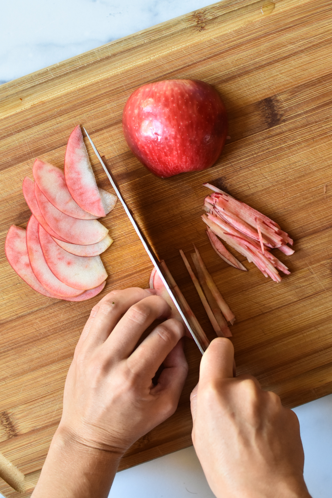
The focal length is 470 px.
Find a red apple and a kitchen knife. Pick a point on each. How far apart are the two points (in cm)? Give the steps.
Red apple: pixel (175, 125), depth ≈ 33.7 cm
Kitchen knife: pixel (158, 265), depth ≈ 34.5 cm
Gap in the image plane ≈ 10.1 cm
Depth gap = 34.5 - 33.7 = 0.8 cm
Distance = √(gap in the image plane² + depth gap²) = √(10.1² + 0.8²) = 10.1 cm
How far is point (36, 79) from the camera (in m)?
0.370
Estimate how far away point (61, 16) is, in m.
0.395
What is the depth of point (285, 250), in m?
0.366
